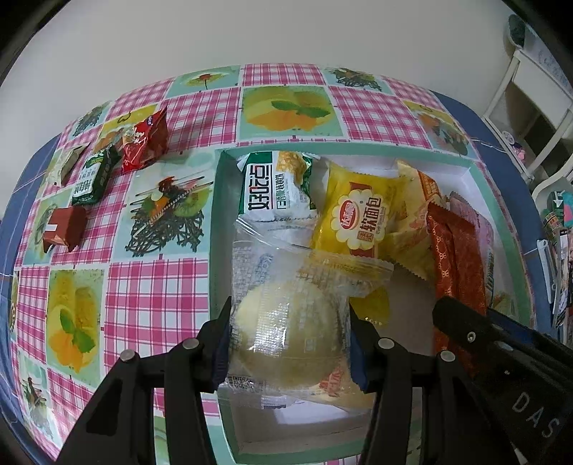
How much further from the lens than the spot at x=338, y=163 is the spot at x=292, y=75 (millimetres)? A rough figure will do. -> I'd say 72 mm.
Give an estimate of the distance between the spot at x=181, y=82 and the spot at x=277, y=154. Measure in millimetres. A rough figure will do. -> The distance is about 270 mm.
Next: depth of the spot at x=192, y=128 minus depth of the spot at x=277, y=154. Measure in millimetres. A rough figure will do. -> That's about 53 mm.
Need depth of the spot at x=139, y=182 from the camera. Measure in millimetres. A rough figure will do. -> Depth: 193 mm.
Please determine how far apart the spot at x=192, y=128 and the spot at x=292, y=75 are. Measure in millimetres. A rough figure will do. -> My estimate is 178 mm.
